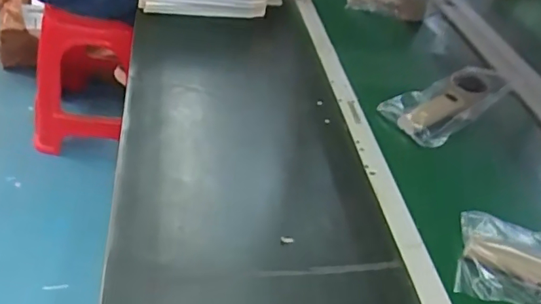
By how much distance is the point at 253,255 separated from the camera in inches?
21.54

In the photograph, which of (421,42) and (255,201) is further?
(421,42)

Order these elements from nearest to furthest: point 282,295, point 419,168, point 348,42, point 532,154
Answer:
point 282,295
point 419,168
point 348,42
point 532,154

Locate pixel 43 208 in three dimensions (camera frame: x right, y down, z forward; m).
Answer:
(-0.634, 0.158, 1.467)

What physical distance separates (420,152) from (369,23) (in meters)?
0.338

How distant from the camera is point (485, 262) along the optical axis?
556mm

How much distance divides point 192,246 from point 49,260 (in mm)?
983

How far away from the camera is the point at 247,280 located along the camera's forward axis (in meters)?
0.517

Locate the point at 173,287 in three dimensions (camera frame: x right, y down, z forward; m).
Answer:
(-0.093, 0.130, 0.503)

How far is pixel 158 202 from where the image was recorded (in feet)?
1.950

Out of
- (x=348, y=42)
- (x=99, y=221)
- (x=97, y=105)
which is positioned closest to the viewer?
(x=348, y=42)

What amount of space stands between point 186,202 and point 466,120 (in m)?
0.419

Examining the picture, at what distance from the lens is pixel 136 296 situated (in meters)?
0.488

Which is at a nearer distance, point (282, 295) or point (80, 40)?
point (282, 295)

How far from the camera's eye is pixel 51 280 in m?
1.325

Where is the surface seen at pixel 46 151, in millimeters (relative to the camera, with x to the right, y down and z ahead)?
(-716, -3, 1682)

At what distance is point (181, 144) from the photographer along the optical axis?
638mm

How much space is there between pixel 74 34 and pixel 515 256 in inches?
48.95

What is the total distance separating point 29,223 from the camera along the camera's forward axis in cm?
145.8

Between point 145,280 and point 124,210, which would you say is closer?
point 145,280

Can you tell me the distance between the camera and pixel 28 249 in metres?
1.414

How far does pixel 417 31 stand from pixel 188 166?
0.673 m

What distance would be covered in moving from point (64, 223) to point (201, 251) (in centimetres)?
101.8
